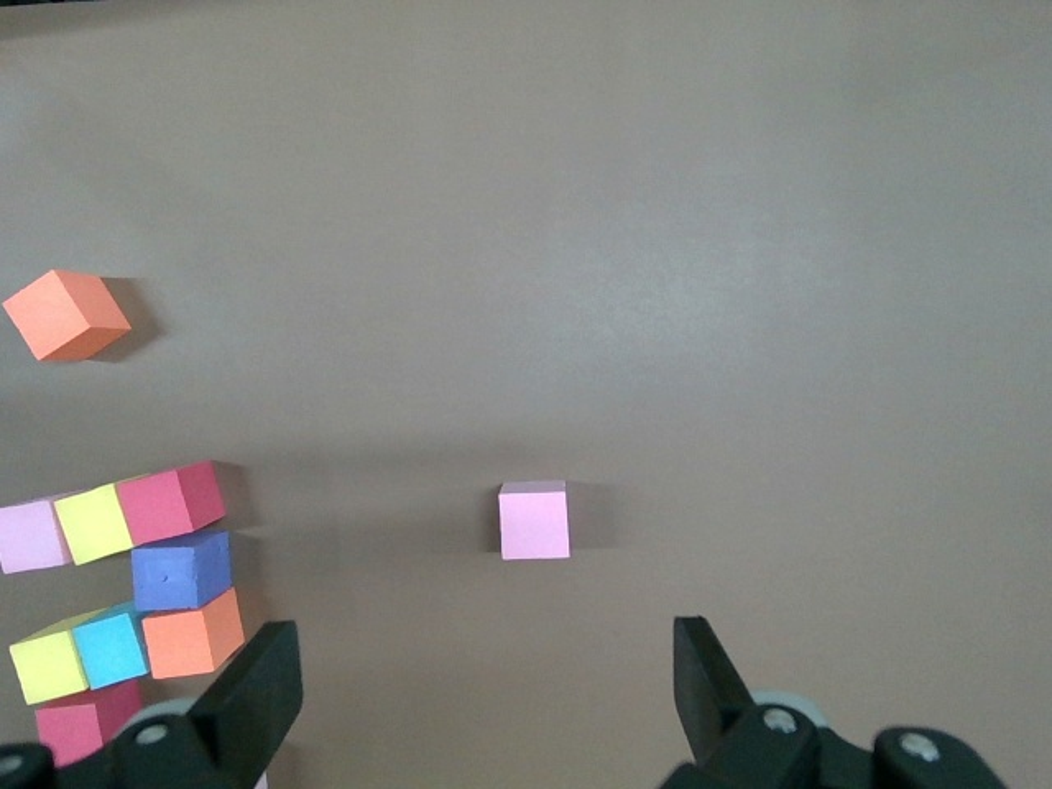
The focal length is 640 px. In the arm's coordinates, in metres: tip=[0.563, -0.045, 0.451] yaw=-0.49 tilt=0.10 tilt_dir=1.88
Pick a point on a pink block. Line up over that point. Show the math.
Pink block: at (535, 521)
Spot straight below the gripper: (548, 436)
Offset right in the picture: about -0.011 m
Offset up in the picture: about -0.068 m
Picture right, in the arm's axes = (cos(yaw), sin(yaw)) = (cos(-0.49), sin(-0.49)) = (0.882, -0.471)
Picture up, in the arm's axes = (-sin(yaw), cos(yaw)) = (0.471, 0.882)
Move = offset right * picture right + offset up * picture up = -0.011 * (0.882, -0.471) + (-0.068) * (0.471, 0.882) = (-0.042, -0.055) m
Goal = tip + move = (0.563, -0.045) + (-0.042, -0.055) = (0.521, -0.100) m
Length of the move = sqrt((-0.042)^2 + (-0.055)^2) = 0.069 m
Lined up to begin with (within 0.02 m)? 0.069 >= 0.02, so no
